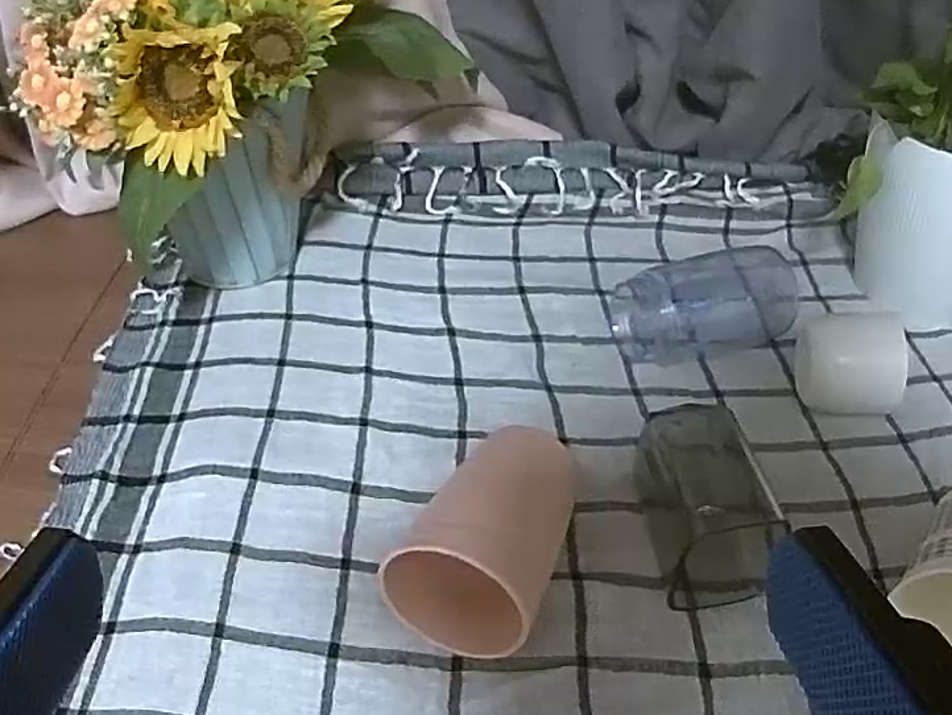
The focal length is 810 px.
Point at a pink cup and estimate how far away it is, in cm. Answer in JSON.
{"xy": [481, 556], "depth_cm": 33.5}
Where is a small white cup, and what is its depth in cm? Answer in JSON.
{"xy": [852, 362], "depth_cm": 46.2}
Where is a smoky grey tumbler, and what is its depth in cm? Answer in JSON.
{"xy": [700, 501], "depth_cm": 43.6}
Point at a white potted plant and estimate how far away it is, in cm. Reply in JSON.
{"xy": [943, 226], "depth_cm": 50.8}
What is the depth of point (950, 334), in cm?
55.6
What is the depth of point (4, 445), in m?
0.490
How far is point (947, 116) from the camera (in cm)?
49.2
